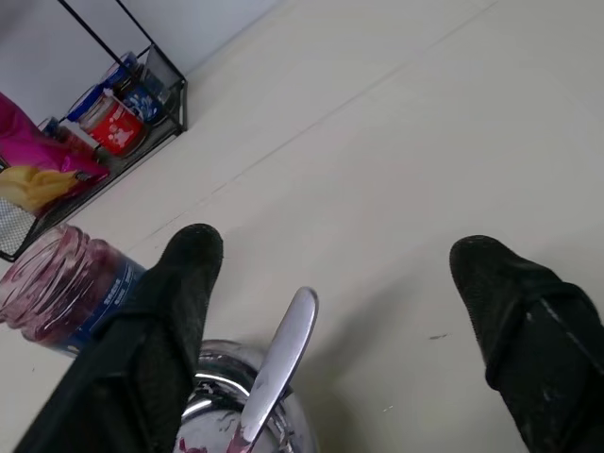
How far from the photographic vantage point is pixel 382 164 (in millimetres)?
220

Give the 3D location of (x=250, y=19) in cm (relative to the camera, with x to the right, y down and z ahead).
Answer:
(-7.5, -32.8, 58.7)

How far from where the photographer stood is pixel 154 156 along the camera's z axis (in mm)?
451

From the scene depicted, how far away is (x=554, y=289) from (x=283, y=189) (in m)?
0.201

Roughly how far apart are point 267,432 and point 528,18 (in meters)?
0.281

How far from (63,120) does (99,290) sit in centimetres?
53.9

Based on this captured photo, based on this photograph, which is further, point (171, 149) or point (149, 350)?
point (171, 149)

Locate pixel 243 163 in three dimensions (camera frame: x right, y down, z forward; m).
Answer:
(-0.045, -0.052, 0.313)

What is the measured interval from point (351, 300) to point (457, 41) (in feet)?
0.686

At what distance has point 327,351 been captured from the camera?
159 millimetres

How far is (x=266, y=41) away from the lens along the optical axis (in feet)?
1.630

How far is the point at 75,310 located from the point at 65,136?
43.4cm

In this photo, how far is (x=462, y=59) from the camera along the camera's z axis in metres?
0.245

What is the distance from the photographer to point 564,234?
0.450ft

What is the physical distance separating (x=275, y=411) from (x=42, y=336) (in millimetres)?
125

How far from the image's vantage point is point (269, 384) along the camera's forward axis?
125 mm

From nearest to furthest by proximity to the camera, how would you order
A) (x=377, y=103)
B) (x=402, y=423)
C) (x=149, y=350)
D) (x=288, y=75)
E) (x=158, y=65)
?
(x=149, y=350) < (x=402, y=423) < (x=377, y=103) < (x=288, y=75) < (x=158, y=65)

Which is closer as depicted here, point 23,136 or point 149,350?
point 149,350

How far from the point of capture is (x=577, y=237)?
0.440 feet

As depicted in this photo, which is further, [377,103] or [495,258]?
[377,103]

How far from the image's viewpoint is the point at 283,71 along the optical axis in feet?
1.306

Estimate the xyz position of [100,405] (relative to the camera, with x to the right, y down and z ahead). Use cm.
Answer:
(-3.2, 2.9, 5.9)

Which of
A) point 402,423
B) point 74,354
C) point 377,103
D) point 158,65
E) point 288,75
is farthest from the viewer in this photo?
point 158,65
